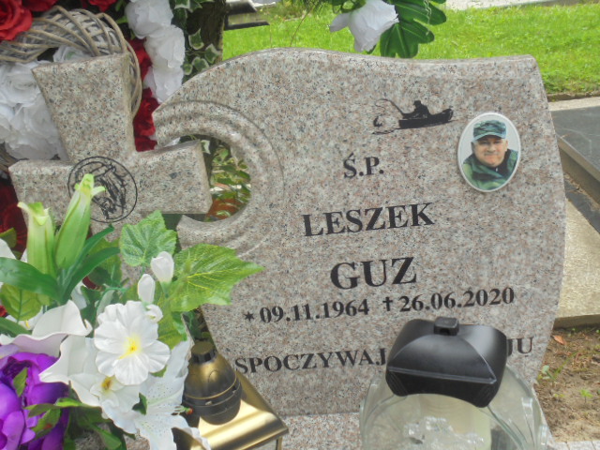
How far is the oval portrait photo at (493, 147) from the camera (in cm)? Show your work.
Opposite edges: (489, 112), (489, 192)
True size ≈ 12.0 cm
Size in pixels = 192 - 112 = 80 px
Focal length ≈ 660 px
Depth = focal length * true size / size in pixels = 660 * 12.0 / 80 = 99.0 cm
